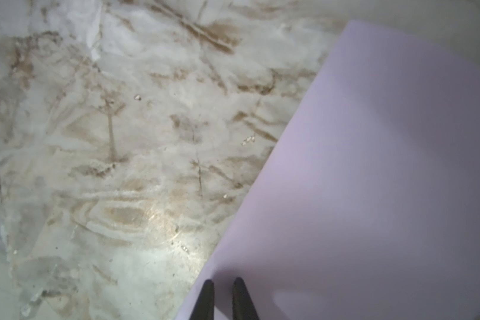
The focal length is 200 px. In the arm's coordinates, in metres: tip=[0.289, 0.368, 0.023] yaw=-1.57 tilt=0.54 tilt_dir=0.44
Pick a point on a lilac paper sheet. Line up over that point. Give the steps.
Lilac paper sheet: at (366, 242)
Going straight down, the gripper lands at: (223, 285)
Offset right in the image: about 0.062 m
Offset up in the image: about 0.025 m
Image right, in the arm's axes = (cos(yaw), sin(yaw)) = (cos(-1.57), sin(-1.57)) = (0.001, -1.000)
Image up, in the arm's axes = (-sin(yaw), cos(yaw)) = (1.000, 0.001)
Move = offset right * image right + offset up * image up = 0.062 * (0.001, -1.000) + 0.025 * (1.000, 0.001) = (0.025, -0.062) m
New position = tip + move = (0.289, 0.368) + (0.025, -0.062) = (0.314, 0.306) m
Length of the move = sqrt(0.025^2 + (-0.062)^2) = 0.067 m
Lined up to begin with (within 0.02 m)? 0.067 >= 0.02, so no
